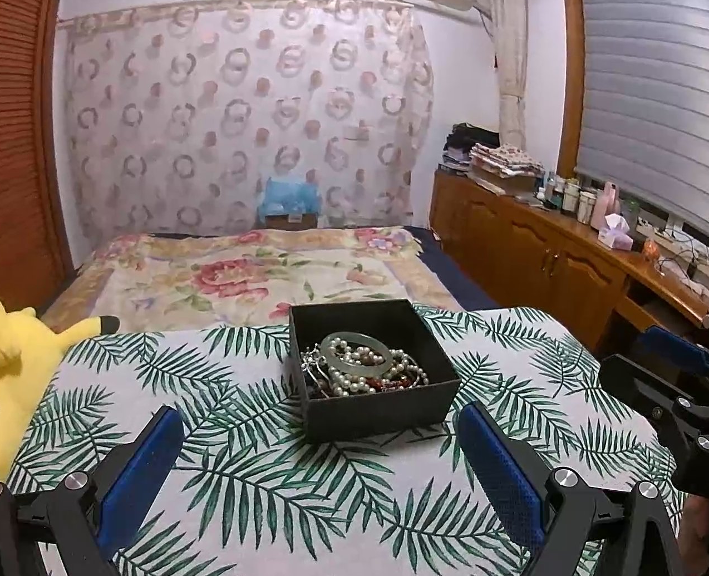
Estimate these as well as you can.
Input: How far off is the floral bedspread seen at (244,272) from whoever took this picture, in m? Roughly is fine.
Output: 1.1 m
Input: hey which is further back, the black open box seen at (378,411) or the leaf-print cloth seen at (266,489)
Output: The black open box
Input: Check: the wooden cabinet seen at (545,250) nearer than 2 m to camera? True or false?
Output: True
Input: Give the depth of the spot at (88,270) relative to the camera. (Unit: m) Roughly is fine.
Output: 1.0 m
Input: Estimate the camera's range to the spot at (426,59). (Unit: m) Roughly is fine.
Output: 1.8 m
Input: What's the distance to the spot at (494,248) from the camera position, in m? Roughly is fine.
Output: 1.7 m
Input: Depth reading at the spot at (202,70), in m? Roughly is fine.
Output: 1.5 m
